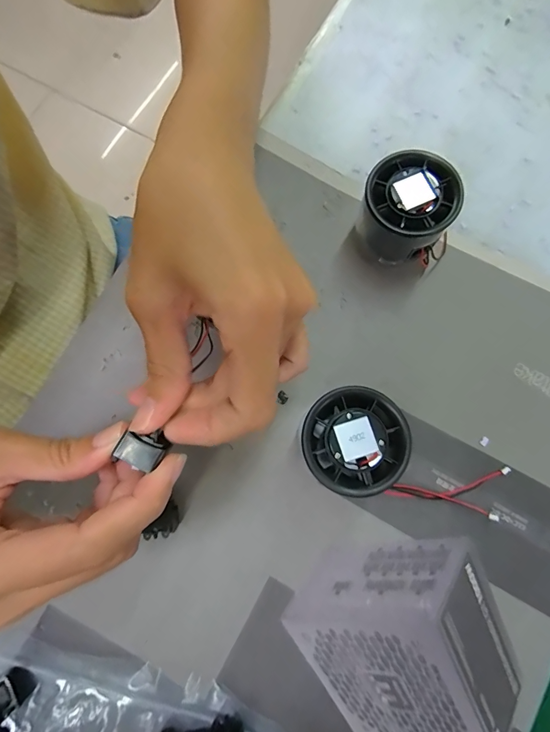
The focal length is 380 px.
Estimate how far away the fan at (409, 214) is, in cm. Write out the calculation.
Edge pixels: (423, 149), (423, 264)
Actual span ≈ 7.6 cm
Apparent span = 264 - 149 = 115 px
Depth = focal length · actual span / apparent span = 380 · 7.6 / 115 = 25.1 cm
